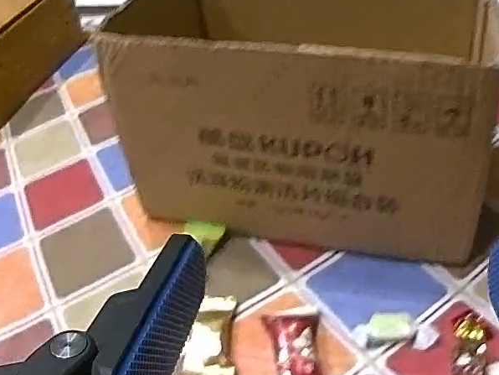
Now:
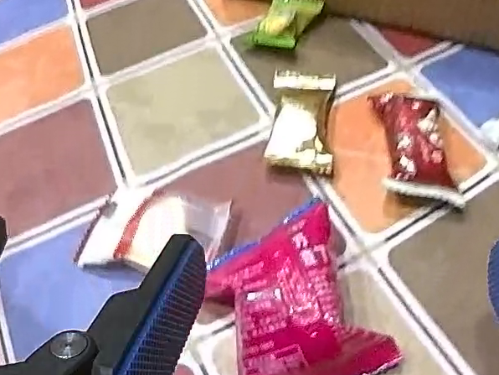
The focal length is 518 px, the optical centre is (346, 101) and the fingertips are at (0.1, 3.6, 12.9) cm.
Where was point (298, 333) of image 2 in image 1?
out of view
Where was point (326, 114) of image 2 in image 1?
[229, 331]
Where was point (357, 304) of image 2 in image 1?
out of view
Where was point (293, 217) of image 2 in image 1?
out of view
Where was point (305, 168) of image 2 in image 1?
out of view
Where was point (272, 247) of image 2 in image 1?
out of view
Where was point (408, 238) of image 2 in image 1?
out of view
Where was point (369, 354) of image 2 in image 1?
out of view
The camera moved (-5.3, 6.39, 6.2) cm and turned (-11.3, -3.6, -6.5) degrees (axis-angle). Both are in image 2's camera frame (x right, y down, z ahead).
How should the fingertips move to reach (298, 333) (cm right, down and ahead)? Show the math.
In image 1: out of view, so can't triangulate
Estimated depth ≈ 14.2 cm
Right of the camera ≈ -1.4 cm
Down from the camera ≈ 6.9 cm
Offset = (right, down, depth) - fingertips = (-1.4, 6.9, 14.2) - (0.1, 3.6, 12.9) = (-1.5, 3.3, 1.3) cm
Between the fingers? no
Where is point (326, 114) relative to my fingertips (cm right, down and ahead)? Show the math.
In image 1: (229, 331)
Lens distortion: too large to triangulate
Estimated depth ≈ 23.6 cm
Right of the camera = (x - centre x) × depth / focal length = (326 - 346) × 23.6 / 518 = -0.9 cm
Down from the camera = (y - centre y) × depth / focal length = (114 - 101) × 23.6 / 518 = 0.6 cm
Offset = (right, down, depth) - fingertips = (-0.9, 0.6, 23.6) - (0.1, 3.6, 12.9) = (-1.0, -3.0, 10.7) cm
Between the fingers? no
